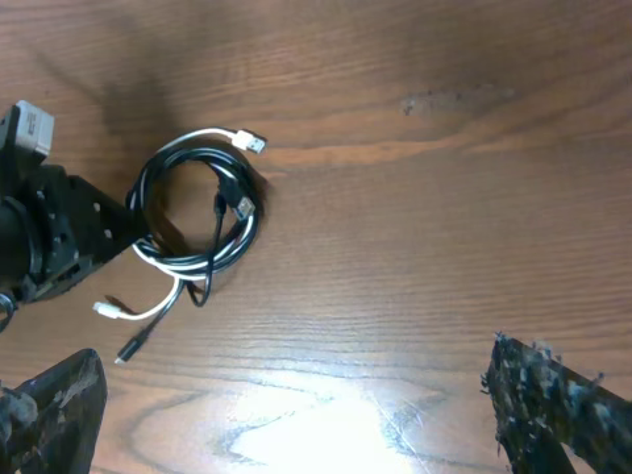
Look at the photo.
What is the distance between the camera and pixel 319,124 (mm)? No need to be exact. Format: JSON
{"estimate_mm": 358}
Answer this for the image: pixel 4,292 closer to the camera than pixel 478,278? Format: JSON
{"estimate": true}
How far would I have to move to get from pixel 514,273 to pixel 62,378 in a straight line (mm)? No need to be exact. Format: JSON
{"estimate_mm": 309}
